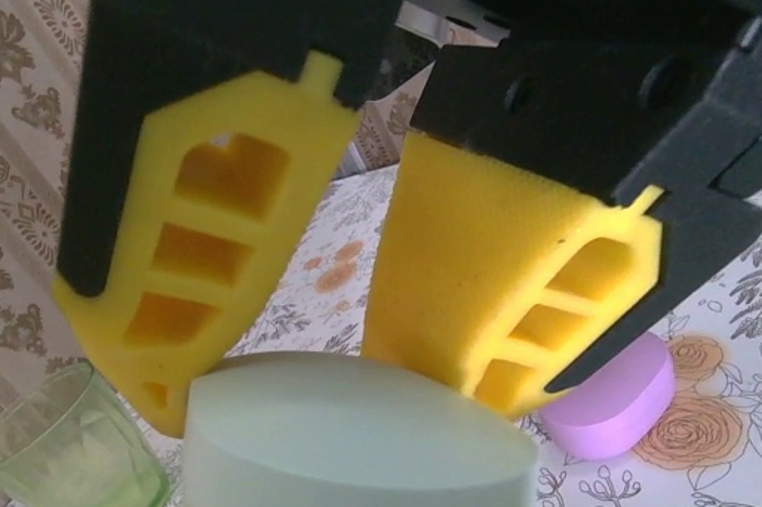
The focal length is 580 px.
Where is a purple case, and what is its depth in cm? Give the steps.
Pixel: (611, 402)
Endpoints: (562, 445), (674, 364)
Apparent size = √((674 - 562)² + (445 - 364)²) = 138 px
Real size ≈ 5.3 cm
Depth = focal length · real size / apparent size = 580 · 5.3 / 138 = 22.3 cm
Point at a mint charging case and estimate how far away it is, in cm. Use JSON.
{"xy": [360, 476], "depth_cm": 5.7}
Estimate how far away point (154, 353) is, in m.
0.078
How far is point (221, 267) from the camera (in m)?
0.072
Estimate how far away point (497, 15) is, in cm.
9.1
